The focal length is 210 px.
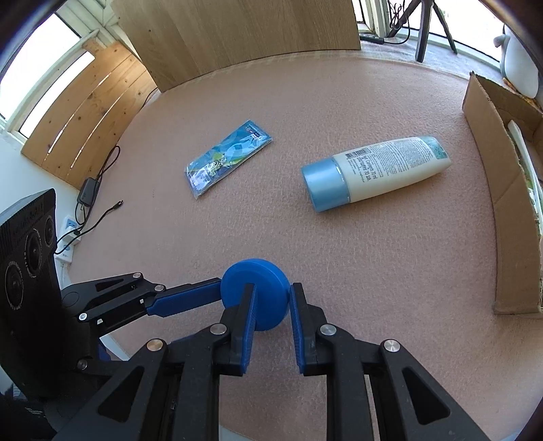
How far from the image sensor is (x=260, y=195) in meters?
0.200

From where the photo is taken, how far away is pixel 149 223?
0.816 feet

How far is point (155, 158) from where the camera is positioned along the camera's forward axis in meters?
0.302

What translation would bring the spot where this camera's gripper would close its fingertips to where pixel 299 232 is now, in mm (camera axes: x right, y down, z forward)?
(21, -39, 45)

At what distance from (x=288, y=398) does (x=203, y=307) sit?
0.112 m

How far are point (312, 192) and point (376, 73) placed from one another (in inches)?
9.72

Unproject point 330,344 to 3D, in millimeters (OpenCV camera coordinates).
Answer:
(22, 41, 70)

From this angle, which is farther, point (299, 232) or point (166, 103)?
point (166, 103)

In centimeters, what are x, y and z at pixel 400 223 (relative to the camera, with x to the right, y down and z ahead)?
(10.4, -0.9, 14.7)

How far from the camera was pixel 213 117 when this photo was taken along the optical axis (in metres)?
0.283

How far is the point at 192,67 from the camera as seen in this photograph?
369mm

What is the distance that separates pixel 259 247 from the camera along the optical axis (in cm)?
18.2

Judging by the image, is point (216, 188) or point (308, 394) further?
point (216, 188)

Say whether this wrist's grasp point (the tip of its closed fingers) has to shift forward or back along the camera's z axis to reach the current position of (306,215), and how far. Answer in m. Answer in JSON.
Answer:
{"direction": "forward", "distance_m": 0.048}

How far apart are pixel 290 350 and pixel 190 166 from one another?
0.236 metres

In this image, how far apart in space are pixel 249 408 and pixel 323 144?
10.26 inches

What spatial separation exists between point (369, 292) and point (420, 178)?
104 millimetres

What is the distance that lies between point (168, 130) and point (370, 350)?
1.393ft

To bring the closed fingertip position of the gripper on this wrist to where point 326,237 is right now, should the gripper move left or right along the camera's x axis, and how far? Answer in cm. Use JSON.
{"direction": "right", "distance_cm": 4.2}

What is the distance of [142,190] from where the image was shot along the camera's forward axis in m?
0.284

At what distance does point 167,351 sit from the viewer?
6.4cm

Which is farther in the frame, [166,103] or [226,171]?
[166,103]

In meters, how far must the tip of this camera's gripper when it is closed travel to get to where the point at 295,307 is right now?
0.037

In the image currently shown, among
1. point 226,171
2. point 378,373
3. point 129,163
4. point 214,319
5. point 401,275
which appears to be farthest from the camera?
point 129,163

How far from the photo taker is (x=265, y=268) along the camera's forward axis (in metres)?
0.125

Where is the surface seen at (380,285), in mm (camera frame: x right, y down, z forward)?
(81, 38, 139)

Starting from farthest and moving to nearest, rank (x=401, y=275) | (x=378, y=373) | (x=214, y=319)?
(x=214, y=319), (x=401, y=275), (x=378, y=373)
